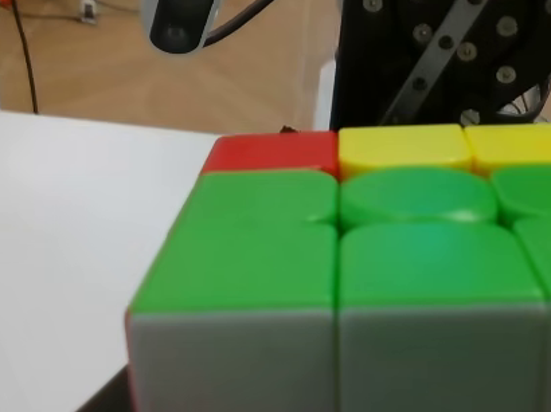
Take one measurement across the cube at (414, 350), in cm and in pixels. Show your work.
Physical size ≈ 1.8 cm
Opposite edges: (339, 350), (542, 350)
Size in the image = 542 − 339 = 203 px
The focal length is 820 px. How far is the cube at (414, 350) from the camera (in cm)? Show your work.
Distance = focal length × physical size / size in the image = 820 × 1.8 / 203 = 7.3 cm
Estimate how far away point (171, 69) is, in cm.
222.6
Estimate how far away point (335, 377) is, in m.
0.074
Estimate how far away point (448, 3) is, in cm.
20.0
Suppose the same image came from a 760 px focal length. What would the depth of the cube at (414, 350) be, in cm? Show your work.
Distance = focal length × physical size / size in the image = 760 × 1.8 / 203 = 6.7 cm
